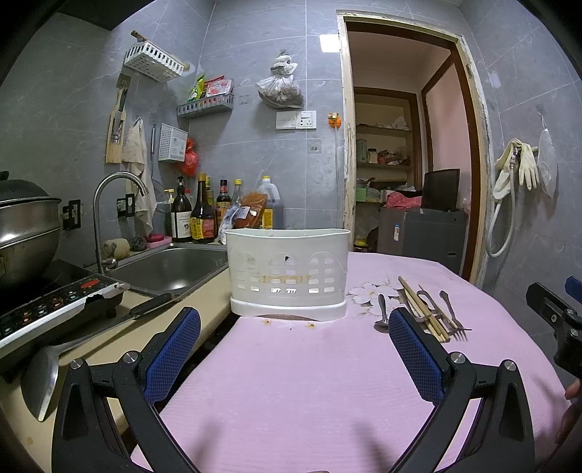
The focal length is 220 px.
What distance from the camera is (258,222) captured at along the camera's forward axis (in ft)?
2.753

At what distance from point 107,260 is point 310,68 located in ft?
3.484

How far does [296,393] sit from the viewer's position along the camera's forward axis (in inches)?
7.17

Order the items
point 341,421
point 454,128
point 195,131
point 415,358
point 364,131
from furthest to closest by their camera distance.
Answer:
point 364,131
point 454,128
point 195,131
point 341,421
point 415,358

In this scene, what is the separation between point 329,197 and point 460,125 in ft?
3.986

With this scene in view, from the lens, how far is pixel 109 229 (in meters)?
0.561

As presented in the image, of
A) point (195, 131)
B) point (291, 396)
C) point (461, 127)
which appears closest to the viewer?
point (291, 396)

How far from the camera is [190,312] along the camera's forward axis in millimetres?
99

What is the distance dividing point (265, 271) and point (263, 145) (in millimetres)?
741

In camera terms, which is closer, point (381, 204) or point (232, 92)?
point (232, 92)

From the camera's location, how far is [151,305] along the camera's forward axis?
27.9 cm

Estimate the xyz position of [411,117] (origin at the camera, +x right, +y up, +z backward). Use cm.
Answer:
(119.3, 128.0, -172.8)

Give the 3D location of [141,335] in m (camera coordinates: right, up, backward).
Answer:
(-0.204, -0.121, -0.234)

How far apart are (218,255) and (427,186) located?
1.631m

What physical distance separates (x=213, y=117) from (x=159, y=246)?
0.647 metres

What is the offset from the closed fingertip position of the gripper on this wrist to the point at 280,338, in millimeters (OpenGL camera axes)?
(-15, -87, -145)

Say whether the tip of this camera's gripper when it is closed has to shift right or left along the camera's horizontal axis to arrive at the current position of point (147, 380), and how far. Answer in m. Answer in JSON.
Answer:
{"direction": "left", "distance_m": 0.051}

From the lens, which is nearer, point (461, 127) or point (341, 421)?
point (341, 421)

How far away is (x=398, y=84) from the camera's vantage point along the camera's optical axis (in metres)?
1.656

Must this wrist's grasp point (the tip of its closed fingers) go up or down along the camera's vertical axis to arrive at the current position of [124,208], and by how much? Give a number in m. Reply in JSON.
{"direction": "up", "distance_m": 0.163}

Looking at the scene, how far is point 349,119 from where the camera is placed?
810mm

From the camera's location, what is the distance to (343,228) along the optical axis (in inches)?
35.84

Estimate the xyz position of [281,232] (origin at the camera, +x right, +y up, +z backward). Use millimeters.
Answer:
(-18, 22, -371)

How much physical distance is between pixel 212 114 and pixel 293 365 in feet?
3.525

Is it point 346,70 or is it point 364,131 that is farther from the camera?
point 364,131

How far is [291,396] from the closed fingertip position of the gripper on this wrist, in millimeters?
119

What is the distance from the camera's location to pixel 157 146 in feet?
2.407
